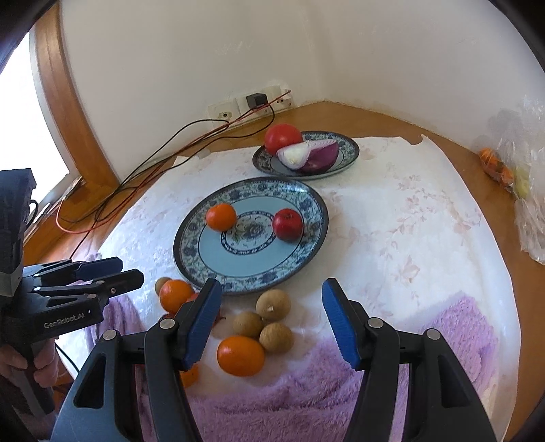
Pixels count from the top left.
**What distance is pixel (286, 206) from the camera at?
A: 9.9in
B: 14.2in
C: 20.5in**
A

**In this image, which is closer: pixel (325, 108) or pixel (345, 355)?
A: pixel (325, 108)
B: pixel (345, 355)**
B

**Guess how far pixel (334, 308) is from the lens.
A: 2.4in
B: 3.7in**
B

